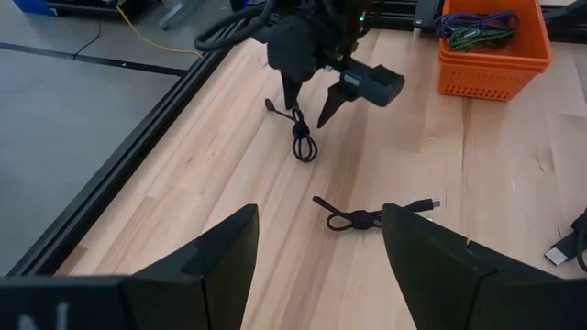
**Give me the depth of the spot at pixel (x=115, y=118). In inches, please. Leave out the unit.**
71.4

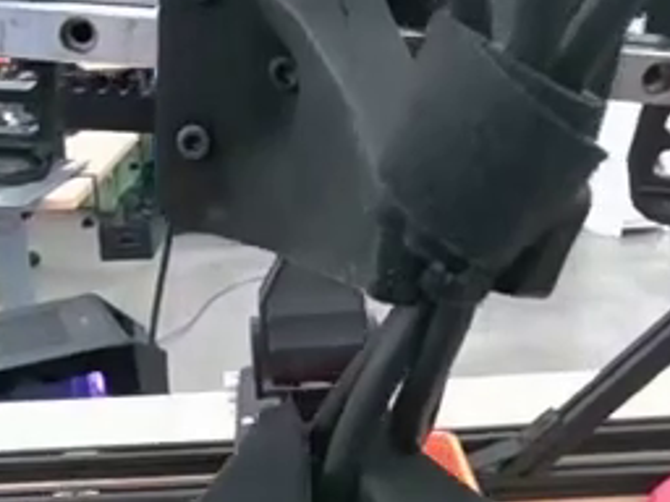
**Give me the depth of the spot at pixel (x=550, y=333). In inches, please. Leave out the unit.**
119.8

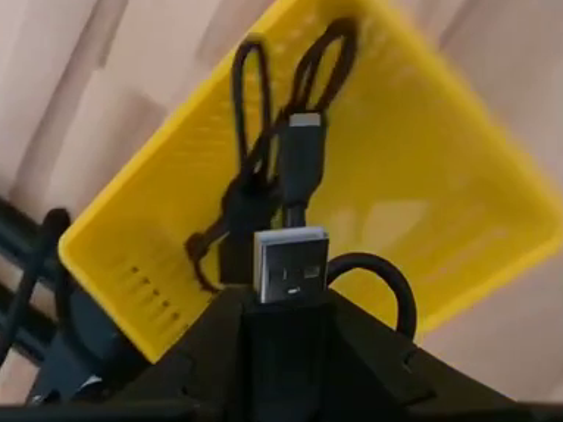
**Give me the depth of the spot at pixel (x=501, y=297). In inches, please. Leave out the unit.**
9.1

